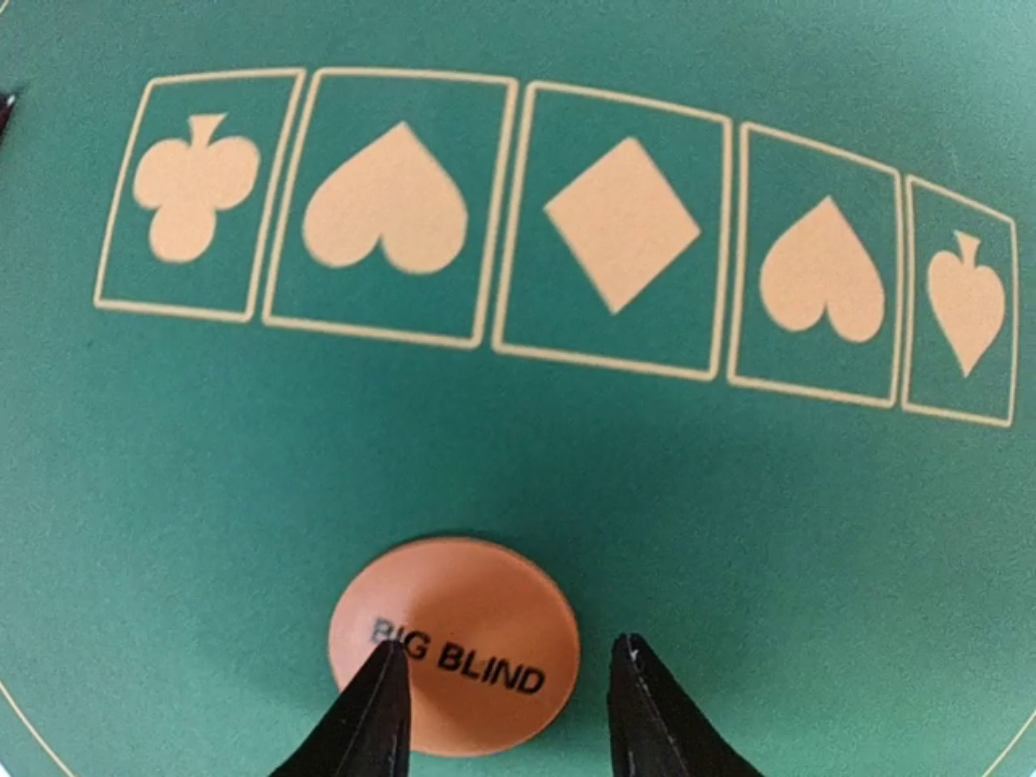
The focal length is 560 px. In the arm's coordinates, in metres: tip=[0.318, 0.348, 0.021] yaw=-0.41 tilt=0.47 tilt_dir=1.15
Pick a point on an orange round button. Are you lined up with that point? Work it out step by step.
Orange round button: at (483, 624)
Where the gripper would land: (510, 657)
Offset right in the picture: about -0.005 m
Offset up in the picture: about 0.007 m
Picture right, in the arm's axes = (cos(yaw), sin(yaw)) = (cos(-0.41), sin(-0.41)) = (0.917, -0.399)
Picture up, in the arm's axes = (-sin(yaw), cos(yaw)) = (0.399, 0.917)
Move = offset right * picture right + offset up * picture up = -0.005 * (0.917, -0.399) + 0.007 * (0.399, 0.917) = (-0.002, 0.008) m
New position = tip + move = (0.318, 0.348) + (-0.002, 0.008) = (0.316, 0.356) m
Length of the move = sqrt((-0.002)^2 + 0.008^2) = 0.008 m
Lined up (within 0.02 m)? 0.008 < 0.02, so yes
